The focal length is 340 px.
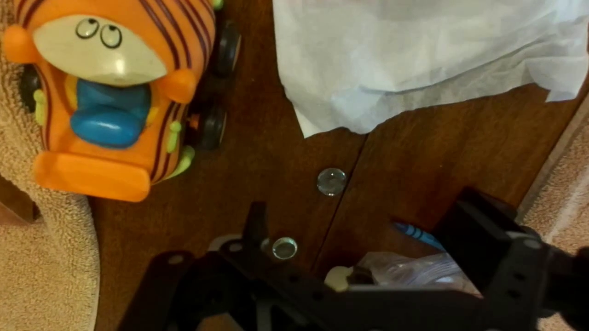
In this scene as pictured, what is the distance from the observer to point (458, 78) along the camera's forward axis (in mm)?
209

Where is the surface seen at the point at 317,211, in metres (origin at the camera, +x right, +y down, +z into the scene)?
(0.015, 0.031, 0.247)

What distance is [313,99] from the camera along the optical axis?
0.649 ft

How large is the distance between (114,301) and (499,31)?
0.318 m

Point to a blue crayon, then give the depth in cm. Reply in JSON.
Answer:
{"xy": [420, 235], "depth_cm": 25.8}

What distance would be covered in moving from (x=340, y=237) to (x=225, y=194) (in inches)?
3.68

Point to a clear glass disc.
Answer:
(285, 248)

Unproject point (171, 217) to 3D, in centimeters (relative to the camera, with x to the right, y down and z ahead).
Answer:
(-8.8, 3.4, 23.6)

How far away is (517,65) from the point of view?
0.652 ft

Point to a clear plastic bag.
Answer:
(410, 267)

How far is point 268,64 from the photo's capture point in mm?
200

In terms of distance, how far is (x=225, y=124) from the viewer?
195 millimetres

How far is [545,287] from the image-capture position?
8.9 centimetres

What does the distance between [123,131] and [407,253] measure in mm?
224

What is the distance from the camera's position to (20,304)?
0.795ft

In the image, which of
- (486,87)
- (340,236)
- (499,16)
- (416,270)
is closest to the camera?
(499,16)

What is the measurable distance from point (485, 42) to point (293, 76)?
0.109m

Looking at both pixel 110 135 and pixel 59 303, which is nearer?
pixel 110 135

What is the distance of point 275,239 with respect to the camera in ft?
0.834

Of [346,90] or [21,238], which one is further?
[21,238]

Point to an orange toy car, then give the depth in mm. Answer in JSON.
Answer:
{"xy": [99, 169], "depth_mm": 154}
